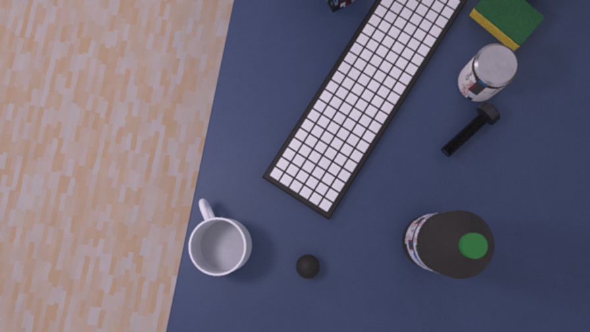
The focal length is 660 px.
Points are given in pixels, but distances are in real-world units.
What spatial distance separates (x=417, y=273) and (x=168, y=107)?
990 millimetres

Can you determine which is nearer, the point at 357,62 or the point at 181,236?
the point at 357,62

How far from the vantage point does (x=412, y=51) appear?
1091 millimetres

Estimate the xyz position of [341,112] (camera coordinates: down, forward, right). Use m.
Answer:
(-0.088, 1.088, 0.077)

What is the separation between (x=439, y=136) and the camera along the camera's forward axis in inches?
43.02

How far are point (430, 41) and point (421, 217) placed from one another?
300mm

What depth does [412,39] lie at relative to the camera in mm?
1093

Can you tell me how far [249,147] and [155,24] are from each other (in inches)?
35.01

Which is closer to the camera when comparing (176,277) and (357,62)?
(357,62)

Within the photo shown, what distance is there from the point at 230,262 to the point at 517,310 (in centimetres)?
47.0

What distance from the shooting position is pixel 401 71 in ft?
3.570

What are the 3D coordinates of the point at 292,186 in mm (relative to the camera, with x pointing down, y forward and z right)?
(33, 1075, -4)

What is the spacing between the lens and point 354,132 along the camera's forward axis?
1081 millimetres

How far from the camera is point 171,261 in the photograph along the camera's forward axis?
178.0 centimetres

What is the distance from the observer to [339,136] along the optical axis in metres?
1.081

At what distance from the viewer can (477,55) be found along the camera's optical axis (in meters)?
0.984

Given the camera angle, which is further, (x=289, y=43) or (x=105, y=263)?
(x=105, y=263)
